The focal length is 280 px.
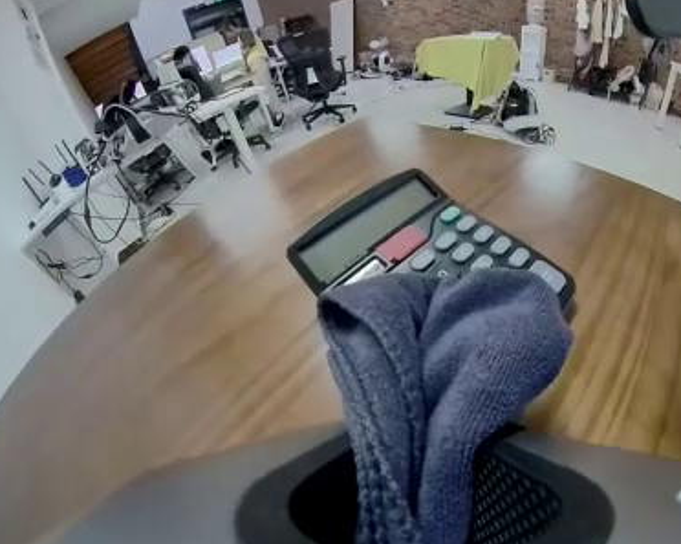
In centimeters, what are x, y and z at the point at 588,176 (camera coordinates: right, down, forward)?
(24.8, -10.5, 20.4)

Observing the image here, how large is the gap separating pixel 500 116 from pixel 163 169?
3.794 meters

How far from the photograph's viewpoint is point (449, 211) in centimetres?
16.6

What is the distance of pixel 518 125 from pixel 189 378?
8.060 feet

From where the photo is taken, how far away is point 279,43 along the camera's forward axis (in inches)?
93.61

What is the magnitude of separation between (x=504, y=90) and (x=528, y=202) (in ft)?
8.352

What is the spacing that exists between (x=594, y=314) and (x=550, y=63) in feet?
16.472

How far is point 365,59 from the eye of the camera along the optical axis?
514.1cm

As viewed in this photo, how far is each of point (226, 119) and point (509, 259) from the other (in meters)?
1.589

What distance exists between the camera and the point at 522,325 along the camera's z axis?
7.4 cm

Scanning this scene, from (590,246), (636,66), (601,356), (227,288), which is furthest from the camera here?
(636,66)

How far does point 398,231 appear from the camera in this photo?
16.8 centimetres

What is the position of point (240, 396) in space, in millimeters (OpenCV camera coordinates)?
(-67, 79, 172)

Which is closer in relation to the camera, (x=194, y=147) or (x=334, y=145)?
(x=334, y=145)

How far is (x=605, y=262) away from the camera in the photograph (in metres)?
0.138

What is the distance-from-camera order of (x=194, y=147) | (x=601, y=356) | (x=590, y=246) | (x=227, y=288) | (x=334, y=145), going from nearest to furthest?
1. (x=601, y=356)
2. (x=590, y=246)
3. (x=227, y=288)
4. (x=334, y=145)
5. (x=194, y=147)

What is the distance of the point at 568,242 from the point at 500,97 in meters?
2.598

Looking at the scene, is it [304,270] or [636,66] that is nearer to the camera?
[304,270]

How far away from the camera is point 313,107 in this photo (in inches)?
130.14

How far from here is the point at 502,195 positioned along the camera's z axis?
0.221m

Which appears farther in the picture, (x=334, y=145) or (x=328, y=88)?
(x=328, y=88)

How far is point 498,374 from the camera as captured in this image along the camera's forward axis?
6.8cm

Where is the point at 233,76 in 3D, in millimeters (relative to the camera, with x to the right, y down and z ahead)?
(-1401, -2342, 3027)
